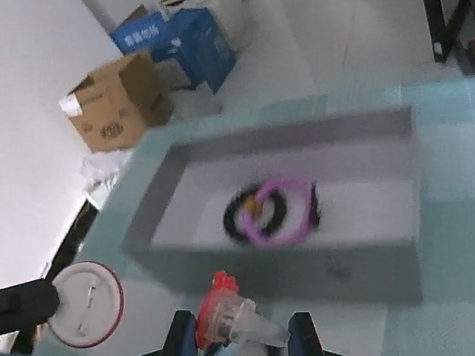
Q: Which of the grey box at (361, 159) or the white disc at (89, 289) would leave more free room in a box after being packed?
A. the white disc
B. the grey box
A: A. the white disc
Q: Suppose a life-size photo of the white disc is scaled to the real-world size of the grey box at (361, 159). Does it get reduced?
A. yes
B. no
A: B. no
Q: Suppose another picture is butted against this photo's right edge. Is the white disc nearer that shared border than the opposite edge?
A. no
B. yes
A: A. no
